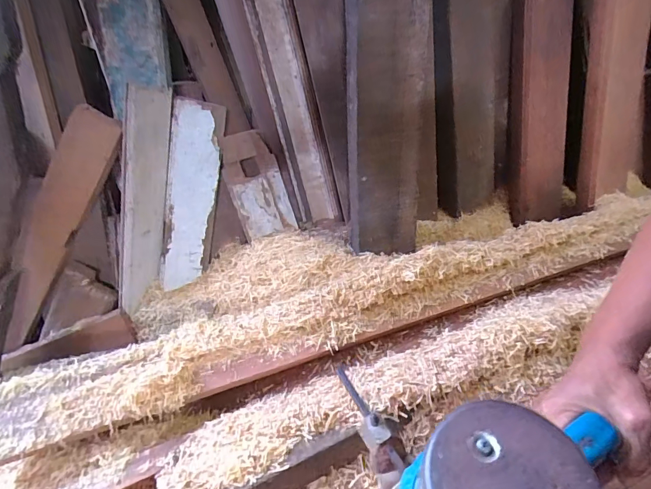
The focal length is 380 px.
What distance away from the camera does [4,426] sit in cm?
69.7

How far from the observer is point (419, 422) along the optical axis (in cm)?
64.6

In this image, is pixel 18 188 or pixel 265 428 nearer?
pixel 265 428

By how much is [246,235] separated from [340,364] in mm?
391

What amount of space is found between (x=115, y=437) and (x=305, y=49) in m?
0.867

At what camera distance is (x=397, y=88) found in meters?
0.769

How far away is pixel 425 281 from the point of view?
829 millimetres

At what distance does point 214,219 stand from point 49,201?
32.4 centimetres

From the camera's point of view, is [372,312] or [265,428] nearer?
[265,428]

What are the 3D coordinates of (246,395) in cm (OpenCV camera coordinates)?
(-15.6, 30.4, 79.0)

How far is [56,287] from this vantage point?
95.3 centimetres

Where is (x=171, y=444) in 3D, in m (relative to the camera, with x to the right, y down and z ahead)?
(-0.271, 0.354, 0.706)

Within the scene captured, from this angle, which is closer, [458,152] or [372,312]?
[372,312]

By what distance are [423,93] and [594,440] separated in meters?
0.703

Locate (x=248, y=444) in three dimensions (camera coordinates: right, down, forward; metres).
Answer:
(-0.120, 0.319, 0.624)

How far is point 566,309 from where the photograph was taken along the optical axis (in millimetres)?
756

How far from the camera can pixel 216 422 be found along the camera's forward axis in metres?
0.692

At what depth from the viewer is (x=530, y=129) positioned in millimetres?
1048

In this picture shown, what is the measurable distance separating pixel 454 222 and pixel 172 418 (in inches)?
31.55

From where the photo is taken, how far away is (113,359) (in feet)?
2.486

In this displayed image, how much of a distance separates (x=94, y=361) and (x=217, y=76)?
69.7 cm

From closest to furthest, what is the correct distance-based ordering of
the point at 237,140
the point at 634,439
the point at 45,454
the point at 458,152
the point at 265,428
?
1. the point at 634,439
2. the point at 265,428
3. the point at 45,454
4. the point at 237,140
5. the point at 458,152

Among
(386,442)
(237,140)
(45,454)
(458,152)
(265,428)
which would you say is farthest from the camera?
(458,152)
